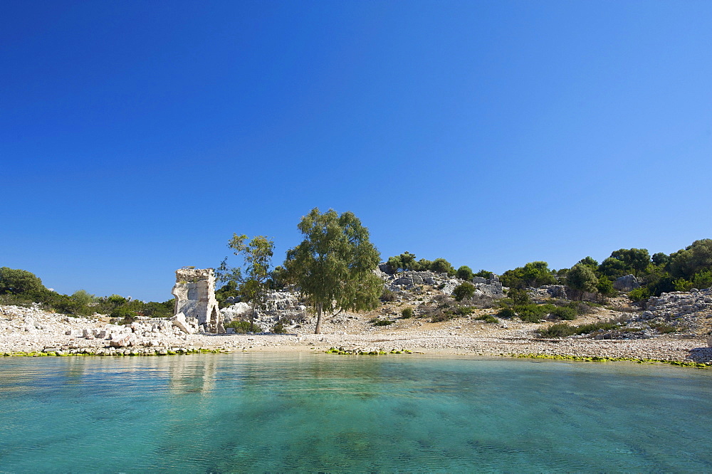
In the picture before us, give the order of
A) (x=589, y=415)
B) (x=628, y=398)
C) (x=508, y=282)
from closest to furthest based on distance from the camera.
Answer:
(x=589, y=415), (x=628, y=398), (x=508, y=282)

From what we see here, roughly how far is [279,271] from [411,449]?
27420 mm

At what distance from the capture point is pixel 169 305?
48.9 metres

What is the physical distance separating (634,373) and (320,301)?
20079mm

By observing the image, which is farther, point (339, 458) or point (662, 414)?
point (662, 414)

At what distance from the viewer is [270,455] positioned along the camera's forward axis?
524 cm

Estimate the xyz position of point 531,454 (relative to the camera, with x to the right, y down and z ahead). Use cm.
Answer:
(245, 304, 547)

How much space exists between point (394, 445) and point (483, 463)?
1.27 meters

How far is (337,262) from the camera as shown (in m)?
28.4

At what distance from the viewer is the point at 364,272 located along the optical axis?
98.8ft

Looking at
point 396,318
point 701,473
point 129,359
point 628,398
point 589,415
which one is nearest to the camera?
point 701,473

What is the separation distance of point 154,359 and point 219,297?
3382 centimetres

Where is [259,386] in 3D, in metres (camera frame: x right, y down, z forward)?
(-2.54, 3.94, 10.30)

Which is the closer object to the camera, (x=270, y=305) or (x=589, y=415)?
(x=589, y=415)

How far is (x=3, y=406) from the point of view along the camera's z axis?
25.0 ft

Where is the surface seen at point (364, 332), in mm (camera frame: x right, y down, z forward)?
(752, 8030, 33094)

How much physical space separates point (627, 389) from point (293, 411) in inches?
350

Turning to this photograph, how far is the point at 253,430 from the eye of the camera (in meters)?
6.43

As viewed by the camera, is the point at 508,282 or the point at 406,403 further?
the point at 508,282

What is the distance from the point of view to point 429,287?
53625 millimetres

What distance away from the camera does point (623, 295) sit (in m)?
44.8

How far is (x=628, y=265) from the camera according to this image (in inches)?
2413

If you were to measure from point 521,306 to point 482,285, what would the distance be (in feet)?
54.9
